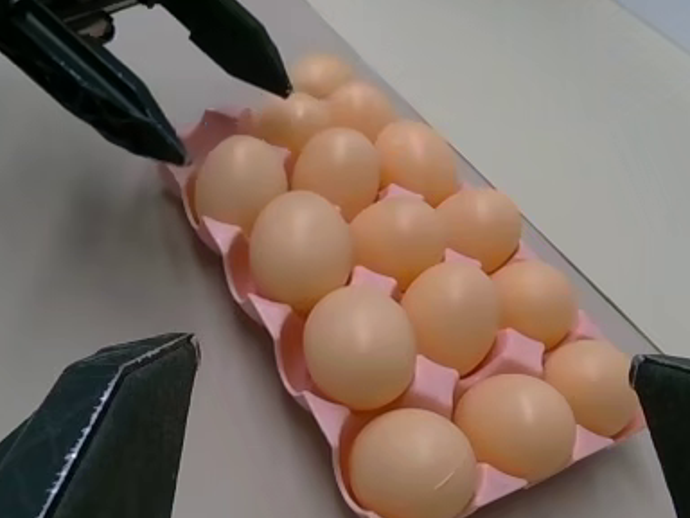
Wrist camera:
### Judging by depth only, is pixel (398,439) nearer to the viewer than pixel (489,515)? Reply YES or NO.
YES.

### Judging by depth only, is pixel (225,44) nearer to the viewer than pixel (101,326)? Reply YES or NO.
NO.

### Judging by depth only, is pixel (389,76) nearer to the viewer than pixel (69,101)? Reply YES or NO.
NO.

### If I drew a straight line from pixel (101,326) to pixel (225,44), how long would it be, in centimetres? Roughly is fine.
The distance is about 14 cm.

